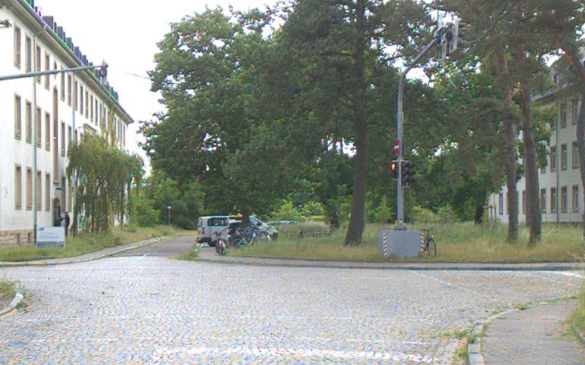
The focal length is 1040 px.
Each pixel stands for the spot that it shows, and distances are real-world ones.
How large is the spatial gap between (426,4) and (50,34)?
29.2 m

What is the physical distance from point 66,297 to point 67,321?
16.3 feet

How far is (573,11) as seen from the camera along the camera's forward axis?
1357 inches

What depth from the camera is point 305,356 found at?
11.8 metres

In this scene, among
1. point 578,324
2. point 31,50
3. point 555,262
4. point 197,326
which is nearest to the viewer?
point 578,324

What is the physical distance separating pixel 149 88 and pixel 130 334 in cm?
4462

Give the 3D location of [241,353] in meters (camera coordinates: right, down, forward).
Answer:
(-0.60, 1.91, 12.06)

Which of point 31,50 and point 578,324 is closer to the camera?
point 578,324

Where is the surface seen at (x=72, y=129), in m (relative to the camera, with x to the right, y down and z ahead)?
(-15.43, -3.56, 72.07)

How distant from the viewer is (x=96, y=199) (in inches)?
2683

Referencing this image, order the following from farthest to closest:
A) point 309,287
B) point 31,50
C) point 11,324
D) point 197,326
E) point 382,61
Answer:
point 31,50
point 382,61
point 309,287
point 11,324
point 197,326

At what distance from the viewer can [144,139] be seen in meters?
56.2

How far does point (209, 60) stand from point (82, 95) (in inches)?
931

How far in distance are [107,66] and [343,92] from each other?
9.74m

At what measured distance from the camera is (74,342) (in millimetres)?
13481

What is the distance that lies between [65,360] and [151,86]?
47174mm

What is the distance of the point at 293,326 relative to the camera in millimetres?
15104

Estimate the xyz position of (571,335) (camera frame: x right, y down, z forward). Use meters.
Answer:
(3.58, 1.89, 13.48)

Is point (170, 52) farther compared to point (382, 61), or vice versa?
point (170, 52)

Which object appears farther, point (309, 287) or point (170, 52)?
point (170, 52)

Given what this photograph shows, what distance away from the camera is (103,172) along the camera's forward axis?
220ft

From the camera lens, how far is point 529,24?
36.3 m

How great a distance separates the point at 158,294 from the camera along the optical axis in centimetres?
2173
